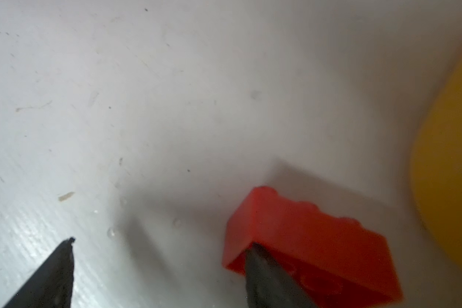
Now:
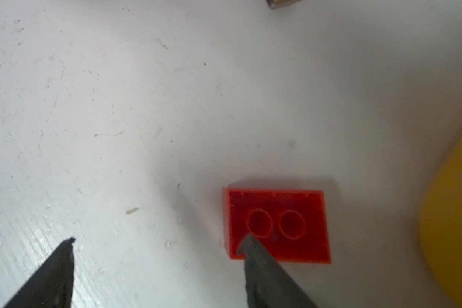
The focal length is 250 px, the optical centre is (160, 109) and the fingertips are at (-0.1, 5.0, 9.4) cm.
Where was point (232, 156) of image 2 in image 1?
[184, 117]
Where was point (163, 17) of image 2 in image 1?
out of view
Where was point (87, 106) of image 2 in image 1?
[6, 75]
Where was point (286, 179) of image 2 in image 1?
[250, 137]
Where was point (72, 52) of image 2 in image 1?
out of view
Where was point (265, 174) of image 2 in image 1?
[224, 134]
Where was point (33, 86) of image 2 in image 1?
out of view
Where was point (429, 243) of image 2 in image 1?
[423, 199]
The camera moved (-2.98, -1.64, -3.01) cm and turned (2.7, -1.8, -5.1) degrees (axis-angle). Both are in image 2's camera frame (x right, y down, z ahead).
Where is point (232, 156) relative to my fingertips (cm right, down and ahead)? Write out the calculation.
In image 1: (184, 117)
Lens distortion: small
Corrected for the turn = (184, 117) rotated by (-2.7, 1.8, 5.1) degrees = (191, 131)
Parallax in x = 191 - 232 = -41 px
Pixels from centre = 191 - 160 = 31 px
Depth = (focal length * move right - pixels from centre * move ahead) / parallax = (250 * (-2.98) - 31 * (-3.01)) / (-41) = (-745 - (-93.31)) / (-41) = -651.69 / (-41) = 15.9 cm
Right of the camera ~ 4.6 cm
Down from the camera ~ 2.8 cm
Offset = (right, down, depth) - fingertips = (4.6, 2.8, 15.9) - (-0.1, 5.0, 9.4) = (4.7, -2.2, 6.5) cm
Between the fingers? no
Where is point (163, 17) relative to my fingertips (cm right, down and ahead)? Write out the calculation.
In image 1: out of view, so can't triangulate
Depth ~ 18.2 cm
Right of the camera ~ 0.2 cm
Down from the camera ~ -6.3 cm
Offset = (right, down, depth) - fingertips = (0.2, -6.3, 18.2) - (-0.1, 5.0, 9.4) = (0.3, -11.3, 8.8) cm
Between the fingers? no
